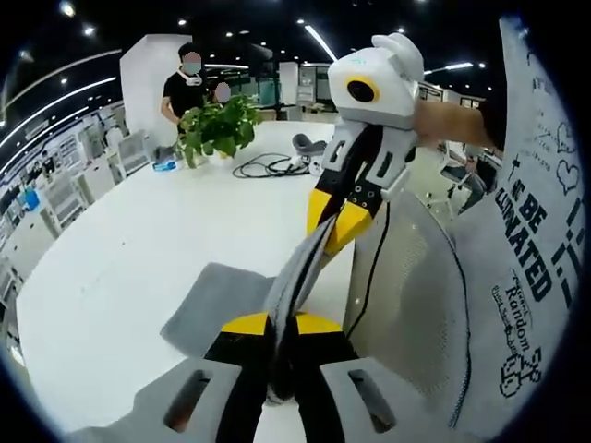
Input: How far is the grey towel at (217, 305) from where the picture was taken?
Output: Roughly 30.4 centimeters
Input: How much is the distance from point (340, 140) to the person at (189, 83)?
Output: Roughly 172.7 centimeters
Input: How far off is the person at (189, 83) from whoever took this picture?
Output: Roughly 116.7 centimeters
Input: Checking: how far is the grey towel at (217, 305) from the potted plant at (217, 129)?
Output: Roughly 62.0 centimeters
Input: What is the distance between the camera and the white table at (138, 249)?
Output: Roughly 40.6 centimeters
Input: Okay, point (301, 127) versus point (224, 343): which one's closer to the camera?
Output: Point (224, 343)
